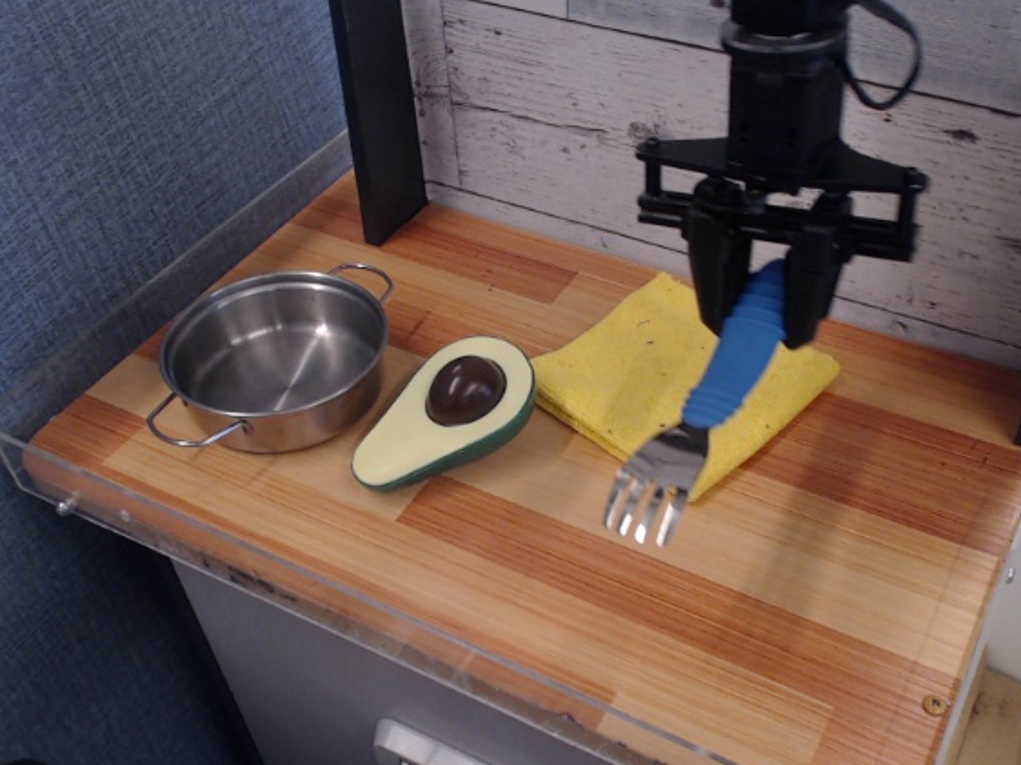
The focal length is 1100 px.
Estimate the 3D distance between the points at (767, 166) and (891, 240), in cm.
4.9
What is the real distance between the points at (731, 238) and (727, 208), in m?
0.01
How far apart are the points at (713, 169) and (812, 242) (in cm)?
4.3
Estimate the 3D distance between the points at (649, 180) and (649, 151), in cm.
1.3
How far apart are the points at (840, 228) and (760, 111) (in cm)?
4.8
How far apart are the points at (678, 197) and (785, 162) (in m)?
0.05
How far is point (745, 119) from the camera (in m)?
0.37
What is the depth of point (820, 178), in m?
0.37
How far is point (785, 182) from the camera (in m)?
0.37
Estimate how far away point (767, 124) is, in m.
0.37
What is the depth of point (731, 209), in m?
0.40
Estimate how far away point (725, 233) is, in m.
0.40
